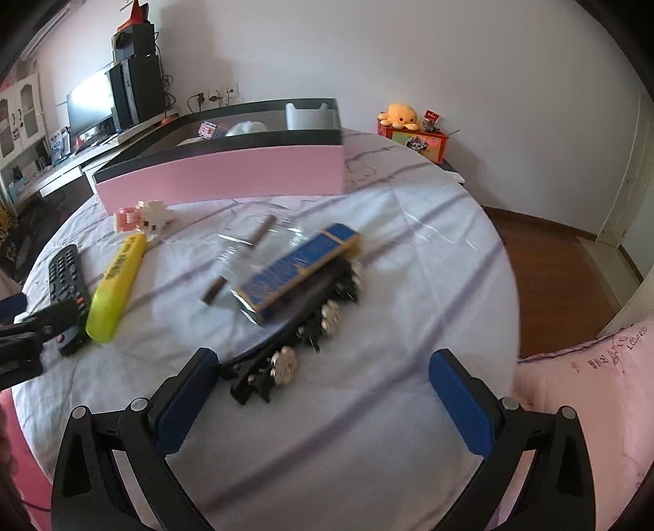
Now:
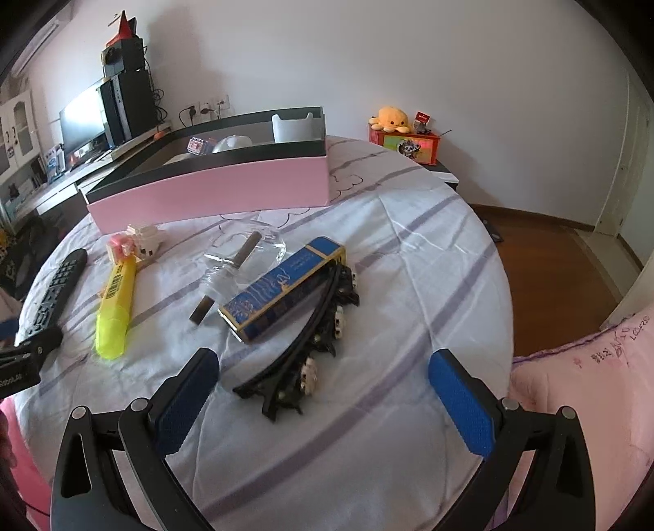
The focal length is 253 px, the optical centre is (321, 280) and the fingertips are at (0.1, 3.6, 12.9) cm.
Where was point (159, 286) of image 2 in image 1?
[168, 266]
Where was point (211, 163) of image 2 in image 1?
[224, 146]
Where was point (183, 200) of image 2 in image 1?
[195, 182]
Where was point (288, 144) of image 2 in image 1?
[304, 132]
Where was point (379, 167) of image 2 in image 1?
[392, 161]
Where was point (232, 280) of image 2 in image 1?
[247, 262]
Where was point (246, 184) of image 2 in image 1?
[260, 168]
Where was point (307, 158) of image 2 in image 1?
[323, 146]
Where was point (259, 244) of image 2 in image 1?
[273, 228]
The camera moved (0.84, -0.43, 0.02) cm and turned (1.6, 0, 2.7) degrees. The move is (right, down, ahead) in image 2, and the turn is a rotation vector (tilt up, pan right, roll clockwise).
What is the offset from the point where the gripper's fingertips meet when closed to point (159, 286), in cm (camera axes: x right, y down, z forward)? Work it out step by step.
Match in image 1: (168, 266)
Lens distortion: too large to triangulate
Depth ≈ 15.2 cm
Right of the camera ≈ -11.5 cm
Down from the camera ≈ 0.4 cm
From the fingertips = (right, down, depth) - fingertips = (-11.5, 0.4, 15.2) - (0.1, 3.6, 12.9) = (-11.6, -3.2, 2.3) cm
Would closing now pinch that exact spot? no
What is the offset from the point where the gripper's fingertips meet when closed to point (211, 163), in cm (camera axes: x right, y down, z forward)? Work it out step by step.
Match in image 1: (224, 146)
Lens distortion: too large to triangulate
Depth ≈ 17.8 cm
Right of the camera ≈ -9.1 cm
Down from the camera ≈ -9.7 cm
From the fingertips = (right, down, depth) - fingertips = (-9.1, -9.7, 17.8) - (0.1, 3.6, 12.9) = (-9.2, -13.3, 4.9) cm
Would closing now pinch that exact spot? no
